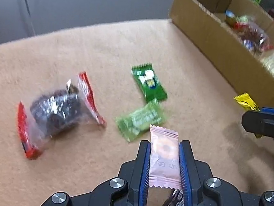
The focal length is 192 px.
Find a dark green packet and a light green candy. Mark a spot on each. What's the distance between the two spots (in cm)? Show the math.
Dark green packet: pixel (148, 81), depth ~ 20.4 cm
Light green candy: pixel (142, 119), depth ~ 18.0 cm
Offset in the image plane ~ 3.7 cm
Depth offset = 20.4 - 18.0 = 2.4 cm
Straight-line distance = sqrt(offset in the image plane**2 + depth offset**2) = sqrt(3.7**2 + 2.4**2) = 4.4 cm
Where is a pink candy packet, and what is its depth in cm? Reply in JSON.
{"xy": [165, 160], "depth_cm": 11.1}
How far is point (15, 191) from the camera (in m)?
0.107
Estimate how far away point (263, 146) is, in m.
0.206
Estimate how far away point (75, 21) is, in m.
0.612
